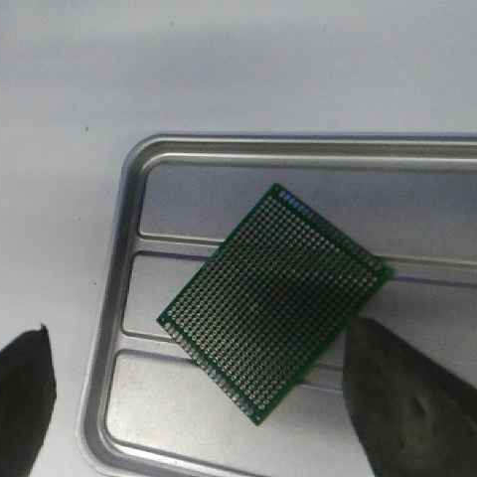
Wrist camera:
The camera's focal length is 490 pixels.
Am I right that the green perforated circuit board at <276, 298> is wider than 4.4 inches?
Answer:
no
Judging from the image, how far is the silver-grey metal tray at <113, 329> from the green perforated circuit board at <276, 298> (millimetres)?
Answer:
75 millimetres
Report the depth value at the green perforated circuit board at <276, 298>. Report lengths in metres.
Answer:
0.204 metres
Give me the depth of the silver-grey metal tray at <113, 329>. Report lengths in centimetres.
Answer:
22.1 centimetres
